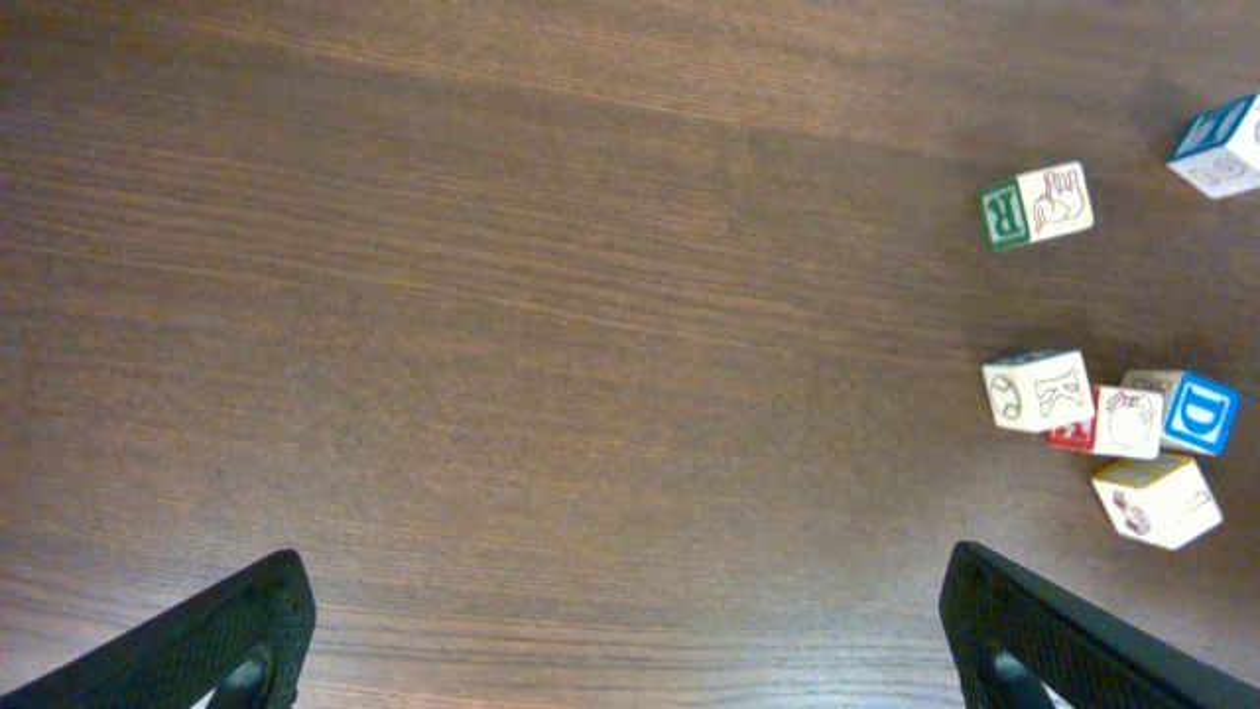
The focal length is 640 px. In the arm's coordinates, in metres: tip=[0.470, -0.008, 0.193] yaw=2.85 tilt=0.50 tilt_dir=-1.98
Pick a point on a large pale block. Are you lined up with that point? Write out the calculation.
Large pale block: at (1156, 499)
Where the gripper would land: (601, 447)
Error right in the picture ~ 0.247 m
Error up in the picture ~ -0.019 m
Picture right, in the arm's axes = (cos(yaw), sin(yaw)) = (cos(2.85), sin(2.85)) = (-0.958, 0.287)
Picture up, in the arm's axes = (-sin(yaw), cos(yaw)) = (-0.287, -0.958)
Move = error right * picture right + error up * picture up = 0.247 * (-0.958, 0.287) + (-0.019) * (-0.287, -0.958) = (-0.231, 0.089) m
Target = tip + move = (0.470, -0.008) + (-0.231, 0.089) = (0.239, 0.081) m
Length of the move = sqrt((-0.231)**2 + 0.089**2) = 0.248 m
Lined up (within 0.02 m)? 0.248 >= 0.02, so no
